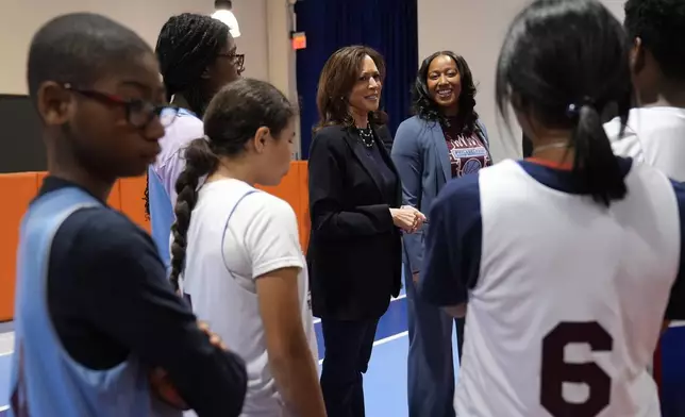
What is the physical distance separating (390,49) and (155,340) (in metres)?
7.90

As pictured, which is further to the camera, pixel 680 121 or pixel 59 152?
pixel 680 121

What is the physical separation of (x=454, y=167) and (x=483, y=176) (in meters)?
1.80

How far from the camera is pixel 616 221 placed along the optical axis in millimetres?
1066

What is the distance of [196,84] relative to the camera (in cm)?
212

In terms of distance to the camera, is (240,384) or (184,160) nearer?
(240,384)

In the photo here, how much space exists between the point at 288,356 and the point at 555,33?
0.80 m

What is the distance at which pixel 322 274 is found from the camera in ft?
8.36

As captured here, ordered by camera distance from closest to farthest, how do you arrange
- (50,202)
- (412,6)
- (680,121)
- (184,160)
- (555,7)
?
(50,202)
(555,7)
(680,121)
(184,160)
(412,6)

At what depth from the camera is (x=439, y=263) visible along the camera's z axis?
1.16 metres

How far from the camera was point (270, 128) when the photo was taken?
63.4 inches

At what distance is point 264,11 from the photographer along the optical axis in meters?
9.37

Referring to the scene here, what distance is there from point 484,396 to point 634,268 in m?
0.32

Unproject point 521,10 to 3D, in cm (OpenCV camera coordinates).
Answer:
(31, -34, 117)

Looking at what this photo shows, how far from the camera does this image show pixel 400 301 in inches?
219

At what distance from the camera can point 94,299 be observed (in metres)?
0.87

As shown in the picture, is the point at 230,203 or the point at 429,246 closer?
the point at 429,246

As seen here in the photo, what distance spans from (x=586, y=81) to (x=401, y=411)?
2497 millimetres

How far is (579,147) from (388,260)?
1.62m

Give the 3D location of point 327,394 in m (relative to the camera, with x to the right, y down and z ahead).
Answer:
(-0.06, 0.69, 2.53)

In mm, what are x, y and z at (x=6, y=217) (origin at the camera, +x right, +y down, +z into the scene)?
(-2354, 63, 4797)

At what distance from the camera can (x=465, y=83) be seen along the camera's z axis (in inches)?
121

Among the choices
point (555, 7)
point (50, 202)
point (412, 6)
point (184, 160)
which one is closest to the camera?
point (50, 202)
